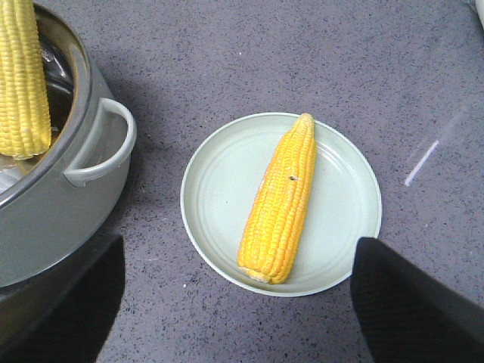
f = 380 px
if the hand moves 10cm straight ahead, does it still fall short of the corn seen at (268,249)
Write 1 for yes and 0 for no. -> 1
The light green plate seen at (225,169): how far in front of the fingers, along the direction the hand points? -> Estimated 271mm.
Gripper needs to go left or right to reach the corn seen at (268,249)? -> I'd say right.
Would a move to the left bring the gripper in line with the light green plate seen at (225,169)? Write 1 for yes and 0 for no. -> 1
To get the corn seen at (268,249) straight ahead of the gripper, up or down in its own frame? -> Move down.
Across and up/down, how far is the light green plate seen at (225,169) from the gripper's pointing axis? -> Shift 14mm to the left and 73mm down.
